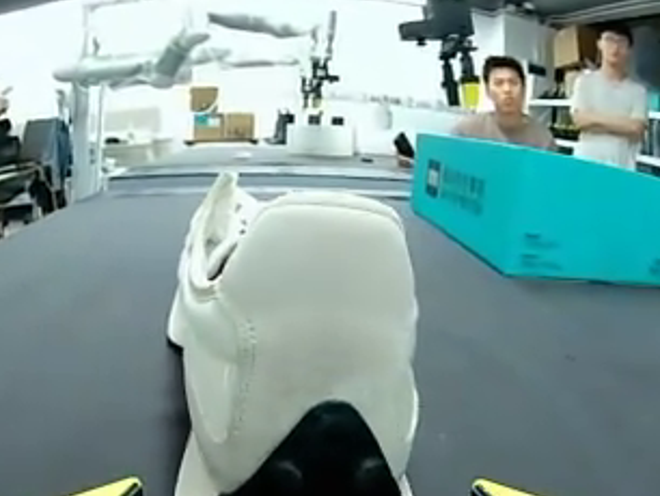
(1) Depth-wise, the spot at column 205, row 363 or the spot at column 147, row 113: which comes first?
Solution: spot at column 205, row 363
(2) How far is the spot at column 147, row 113 located from the spot at column 307, row 359 in mm? No need to be exact. Number only.
Solution: 4745
(3) Check which of the spot at column 309, row 128 and the spot at column 462, row 182 is farther from the camera.
Solution: spot at column 309, row 128
(4) Pick the farther one: the spot at column 136, row 132 or the spot at column 520, row 262.
Solution: spot at column 136, row 132
(5) Could you tell me how far apart the spot at column 520, row 262 and the spot at column 462, row 182 really are in mm? No need to be exact. Number only.
Solution: 161
(6) From the camera, how far is the spot at column 307, row 359 in mm? No need to be exact. Number only.
Solution: 101
